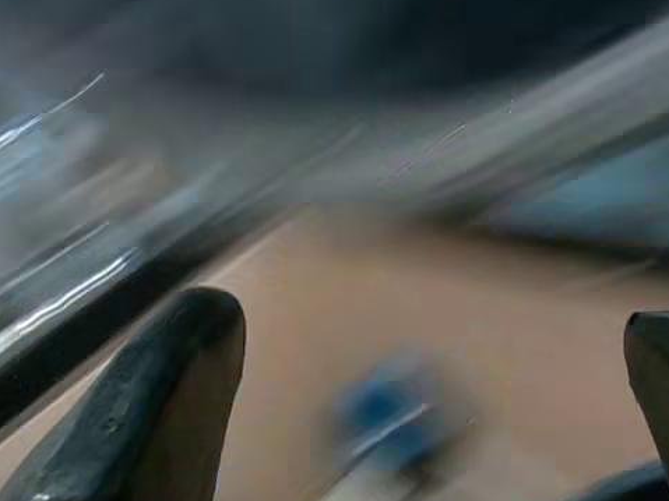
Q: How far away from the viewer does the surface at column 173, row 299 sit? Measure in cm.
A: 8.5 cm
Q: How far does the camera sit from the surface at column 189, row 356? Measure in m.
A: 0.074 m
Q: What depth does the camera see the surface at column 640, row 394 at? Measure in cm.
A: 9.0 cm
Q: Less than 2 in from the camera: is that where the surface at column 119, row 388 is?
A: No
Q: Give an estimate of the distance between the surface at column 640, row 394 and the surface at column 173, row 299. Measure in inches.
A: 3.1 in
